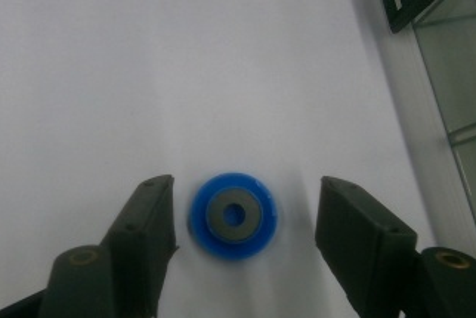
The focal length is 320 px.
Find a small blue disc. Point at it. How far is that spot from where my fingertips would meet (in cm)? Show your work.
Where the fingertips would meet: at (242, 196), depth: about 11.2 cm
Small blue disc: at (234, 218), depth: about 10.9 cm
Ahead = object depth - fingertip depth = 10.9 - 11.2 = -0.3 cm
Right of the fingertips: about -0.3 cm
Down from the fingertips: about 0.7 cm
Straight-line distance = sqrt(ahead^2 + right^2 + down^2) = sqrt((-0.3)^2 + (-0.3)^2 + 0.7^2) = 0.8 cm
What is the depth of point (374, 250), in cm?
6.6
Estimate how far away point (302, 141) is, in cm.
12.0
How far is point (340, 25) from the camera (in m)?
0.126
